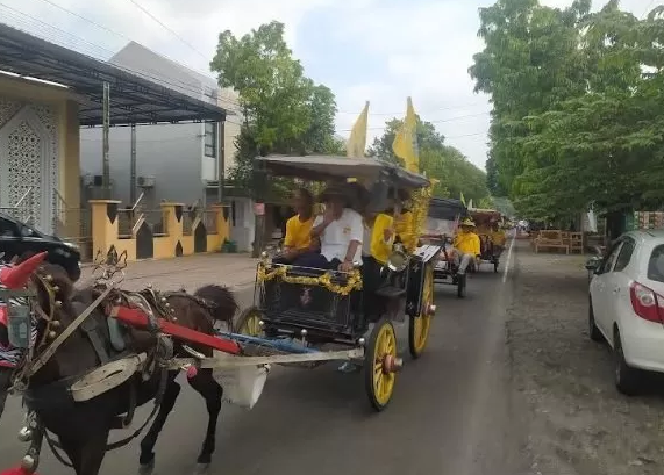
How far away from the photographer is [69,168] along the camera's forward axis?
18.0 metres

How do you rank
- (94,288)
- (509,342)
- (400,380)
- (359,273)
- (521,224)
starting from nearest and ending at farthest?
(94,288), (359,273), (400,380), (509,342), (521,224)

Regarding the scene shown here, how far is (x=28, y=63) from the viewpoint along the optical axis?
1457cm

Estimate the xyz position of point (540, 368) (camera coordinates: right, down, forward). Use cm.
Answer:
(233, 147, 697)

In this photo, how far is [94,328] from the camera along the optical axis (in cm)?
315

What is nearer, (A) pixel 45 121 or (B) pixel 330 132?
(A) pixel 45 121

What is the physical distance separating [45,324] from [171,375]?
1418mm

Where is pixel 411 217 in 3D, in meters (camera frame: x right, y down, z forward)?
(0.91, -0.23, 7.20)

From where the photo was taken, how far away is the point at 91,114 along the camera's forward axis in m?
23.0

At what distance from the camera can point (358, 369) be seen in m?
5.74

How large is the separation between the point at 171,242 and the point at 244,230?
469cm

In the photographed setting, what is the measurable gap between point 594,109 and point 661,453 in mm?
5004

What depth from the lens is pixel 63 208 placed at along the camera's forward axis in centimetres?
1731

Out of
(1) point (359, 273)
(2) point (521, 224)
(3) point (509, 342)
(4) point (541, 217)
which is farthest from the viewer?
(2) point (521, 224)

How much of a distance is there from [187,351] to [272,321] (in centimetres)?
177

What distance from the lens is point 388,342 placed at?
5.66 m

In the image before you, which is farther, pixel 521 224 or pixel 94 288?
pixel 521 224

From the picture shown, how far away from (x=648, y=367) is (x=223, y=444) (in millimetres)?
3608

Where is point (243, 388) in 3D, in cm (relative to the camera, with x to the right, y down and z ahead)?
(-60, 102, 424)

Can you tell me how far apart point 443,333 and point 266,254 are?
4023mm

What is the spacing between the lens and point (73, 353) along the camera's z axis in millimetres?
3029

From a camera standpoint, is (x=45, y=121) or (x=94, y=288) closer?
(x=94, y=288)

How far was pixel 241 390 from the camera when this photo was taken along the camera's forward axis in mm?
4247
